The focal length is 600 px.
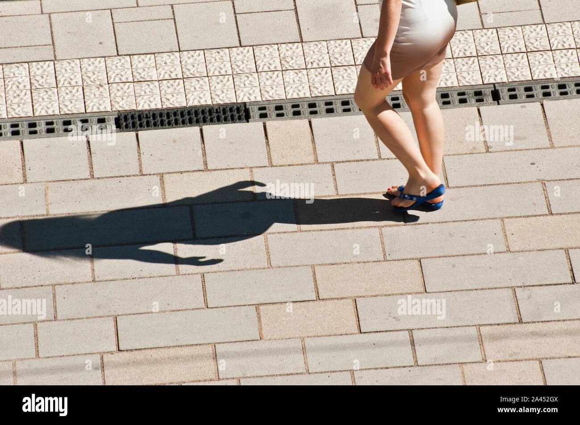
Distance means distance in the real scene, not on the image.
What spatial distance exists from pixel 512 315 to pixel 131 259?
265 cm

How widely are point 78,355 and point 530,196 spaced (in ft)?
11.1

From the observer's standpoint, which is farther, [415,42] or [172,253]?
[172,253]

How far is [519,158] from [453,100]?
2.32 ft

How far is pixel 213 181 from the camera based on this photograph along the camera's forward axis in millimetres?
4406

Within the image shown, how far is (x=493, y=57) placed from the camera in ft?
16.4

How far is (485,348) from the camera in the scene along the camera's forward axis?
13.1ft

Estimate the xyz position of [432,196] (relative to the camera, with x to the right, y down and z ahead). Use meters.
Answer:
(0.99, -0.11, 4.17)

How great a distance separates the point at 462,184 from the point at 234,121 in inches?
71.0

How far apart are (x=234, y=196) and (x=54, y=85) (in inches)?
67.7

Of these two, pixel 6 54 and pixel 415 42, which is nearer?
pixel 415 42

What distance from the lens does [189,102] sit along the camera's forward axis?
15.4ft

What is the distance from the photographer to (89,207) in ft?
14.0

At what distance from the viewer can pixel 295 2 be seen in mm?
5129

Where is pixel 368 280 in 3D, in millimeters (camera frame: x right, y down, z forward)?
(546, 474, 4156)

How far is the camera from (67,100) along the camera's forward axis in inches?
183

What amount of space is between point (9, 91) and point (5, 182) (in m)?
0.81

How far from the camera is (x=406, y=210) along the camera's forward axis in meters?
4.39

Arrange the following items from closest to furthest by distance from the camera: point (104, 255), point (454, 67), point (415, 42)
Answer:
point (415, 42), point (104, 255), point (454, 67)

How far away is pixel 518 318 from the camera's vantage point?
4.09 m

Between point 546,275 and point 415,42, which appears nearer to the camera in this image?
point 415,42

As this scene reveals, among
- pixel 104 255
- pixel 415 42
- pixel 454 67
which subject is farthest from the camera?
pixel 454 67

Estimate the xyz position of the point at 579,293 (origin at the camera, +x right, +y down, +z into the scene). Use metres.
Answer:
(2.02, 0.57, 4.16)
